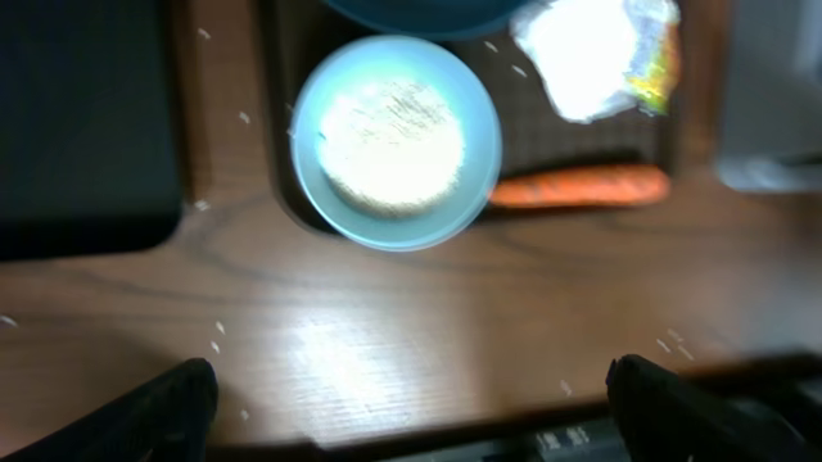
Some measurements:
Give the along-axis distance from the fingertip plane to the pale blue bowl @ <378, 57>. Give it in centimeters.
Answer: 19.3
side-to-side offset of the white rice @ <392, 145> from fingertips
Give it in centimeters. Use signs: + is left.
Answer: 1.4
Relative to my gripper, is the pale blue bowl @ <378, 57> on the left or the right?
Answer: left
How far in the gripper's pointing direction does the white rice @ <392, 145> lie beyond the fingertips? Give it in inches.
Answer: 7.9
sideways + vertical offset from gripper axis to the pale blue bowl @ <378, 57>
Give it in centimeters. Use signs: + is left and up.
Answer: 2.1, 5.7
